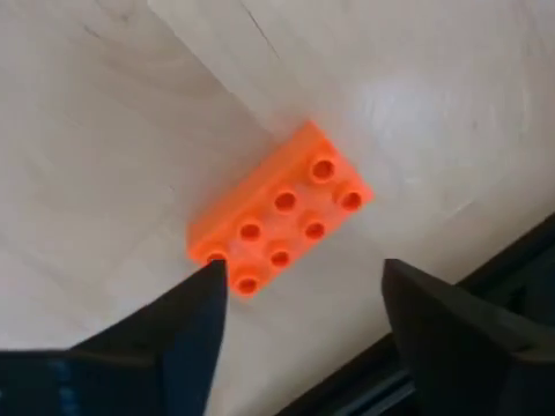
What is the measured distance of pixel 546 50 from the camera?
0.14m

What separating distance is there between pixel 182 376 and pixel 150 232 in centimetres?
9.9

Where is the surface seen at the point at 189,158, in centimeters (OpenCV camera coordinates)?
(-3.4, -1.9, 14.3)

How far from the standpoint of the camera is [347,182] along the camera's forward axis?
0.14 metres

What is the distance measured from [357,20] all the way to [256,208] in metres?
0.07

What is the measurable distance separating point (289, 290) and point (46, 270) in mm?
110

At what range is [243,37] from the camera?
0.411ft

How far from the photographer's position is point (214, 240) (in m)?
0.14

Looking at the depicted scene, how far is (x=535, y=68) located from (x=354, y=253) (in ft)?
0.34

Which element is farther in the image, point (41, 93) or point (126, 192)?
point (126, 192)

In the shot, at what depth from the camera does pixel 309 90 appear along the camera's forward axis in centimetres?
13.7

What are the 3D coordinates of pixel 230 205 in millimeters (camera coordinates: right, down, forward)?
(-18, -1, 144)

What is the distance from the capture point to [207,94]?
132mm

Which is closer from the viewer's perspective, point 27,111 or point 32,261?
point 27,111

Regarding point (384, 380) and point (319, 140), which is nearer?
point (319, 140)

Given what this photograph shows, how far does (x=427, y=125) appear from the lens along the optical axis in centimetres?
15.1

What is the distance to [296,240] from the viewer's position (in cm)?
14.7

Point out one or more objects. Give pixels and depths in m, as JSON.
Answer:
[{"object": "orange block", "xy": [279, 223], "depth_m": 0.142}]
